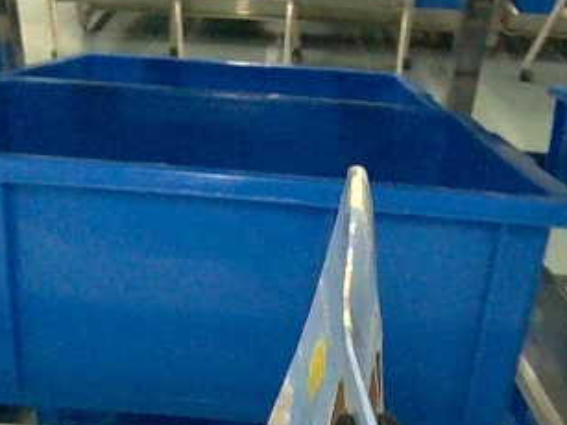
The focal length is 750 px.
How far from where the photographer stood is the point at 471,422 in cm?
47.9

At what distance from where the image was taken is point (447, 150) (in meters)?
0.728

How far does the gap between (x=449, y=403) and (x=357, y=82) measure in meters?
0.661

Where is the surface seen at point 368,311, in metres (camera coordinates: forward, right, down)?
(0.122, 0.014, 0.016)

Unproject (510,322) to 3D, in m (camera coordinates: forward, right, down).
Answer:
(0.457, 0.141, 0.069)

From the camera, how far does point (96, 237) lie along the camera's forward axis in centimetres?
44.4

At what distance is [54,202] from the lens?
43.7 cm

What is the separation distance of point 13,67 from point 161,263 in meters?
0.744

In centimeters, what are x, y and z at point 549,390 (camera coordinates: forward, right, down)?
(60.1, 21.9, 14.7)

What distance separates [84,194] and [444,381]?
0.251m

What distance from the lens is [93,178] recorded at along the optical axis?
42.4 cm

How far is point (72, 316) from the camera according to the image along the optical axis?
1.515 feet

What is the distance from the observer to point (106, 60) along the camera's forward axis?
3.653 ft

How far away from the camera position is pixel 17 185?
43.4 centimetres

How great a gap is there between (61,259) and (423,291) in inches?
8.62

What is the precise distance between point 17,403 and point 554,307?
419 millimetres

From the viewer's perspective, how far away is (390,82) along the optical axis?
1.044m
